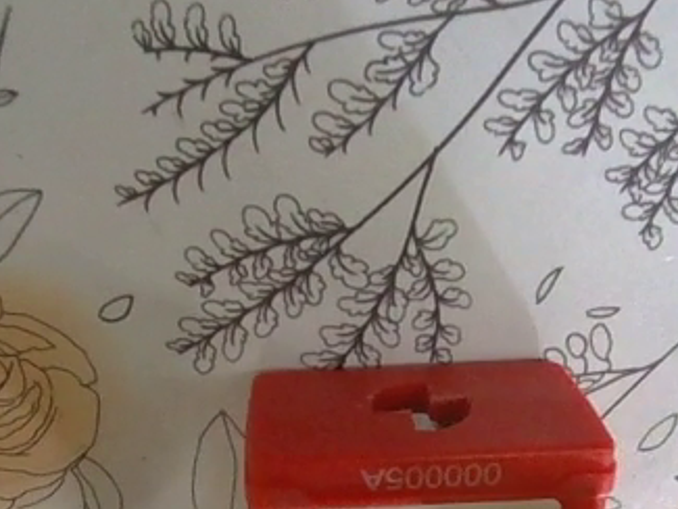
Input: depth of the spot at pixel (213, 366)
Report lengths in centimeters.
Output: 9.8
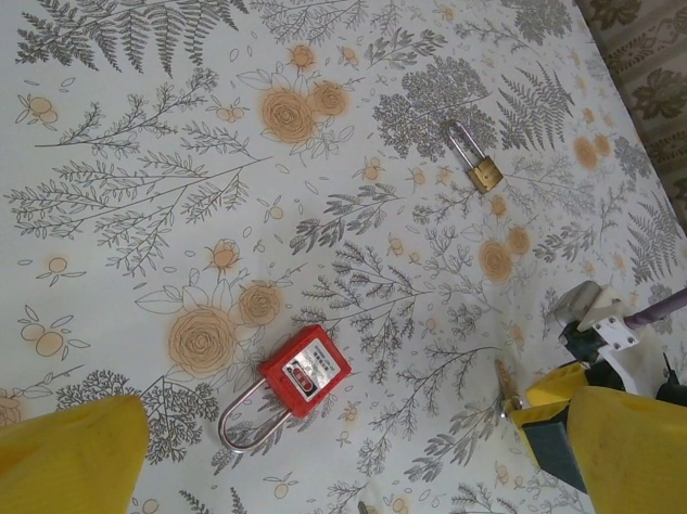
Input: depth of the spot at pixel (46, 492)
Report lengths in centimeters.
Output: 6.6
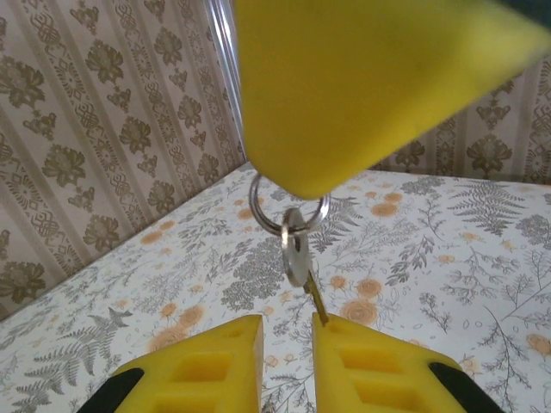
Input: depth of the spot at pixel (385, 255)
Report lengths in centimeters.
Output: 44.1
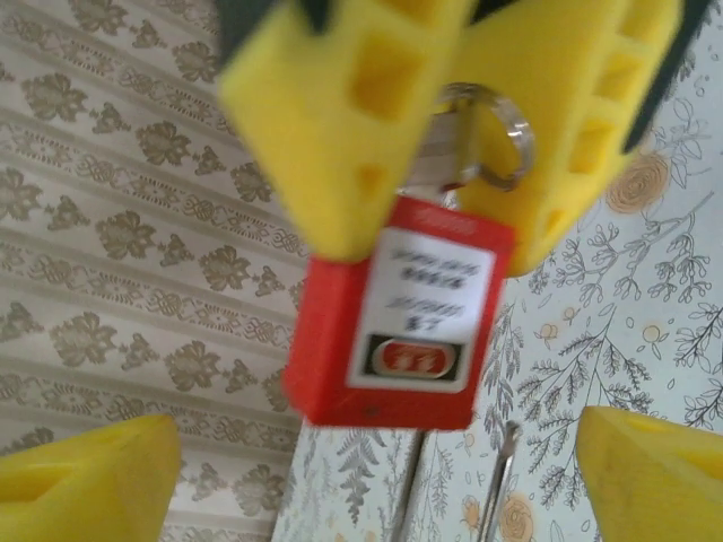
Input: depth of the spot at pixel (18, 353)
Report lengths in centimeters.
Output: 51.1
